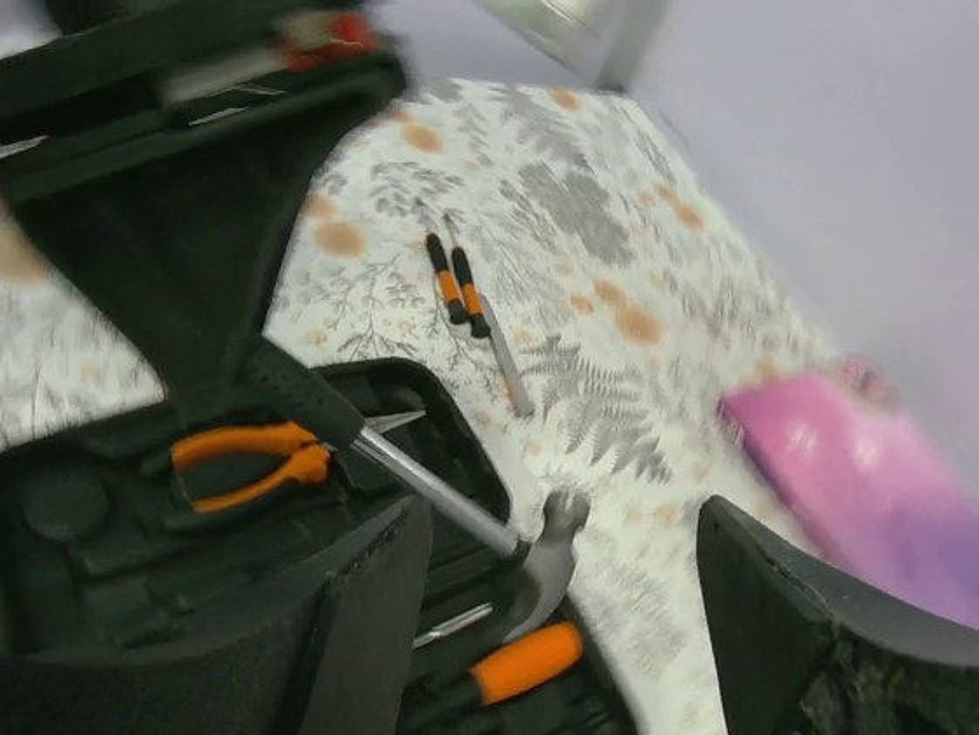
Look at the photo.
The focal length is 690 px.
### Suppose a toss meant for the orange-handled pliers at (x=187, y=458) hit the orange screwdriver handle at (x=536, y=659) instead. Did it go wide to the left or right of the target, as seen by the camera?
right

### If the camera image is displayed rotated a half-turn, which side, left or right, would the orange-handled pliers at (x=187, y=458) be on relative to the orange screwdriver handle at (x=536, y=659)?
right

